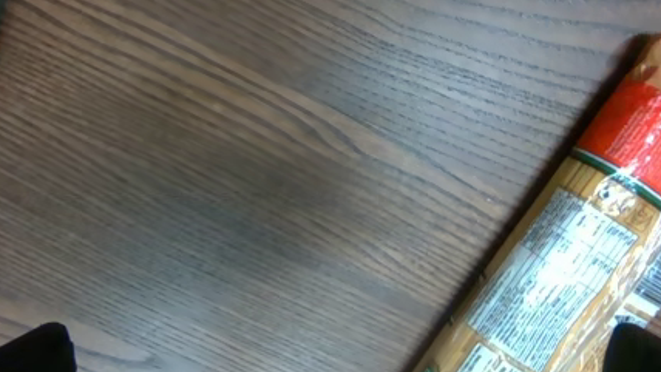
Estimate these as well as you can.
Determine the left-right offset of the pasta bag @ (593, 266) from the fingertips. (Unit: cm) Number only. Use signs: + is right.
Answer:
12.4
I need the approach-axis distance from the fingertips to the pasta bag @ (593, 266). (Unit: cm) Number only.
Answer:
12.0
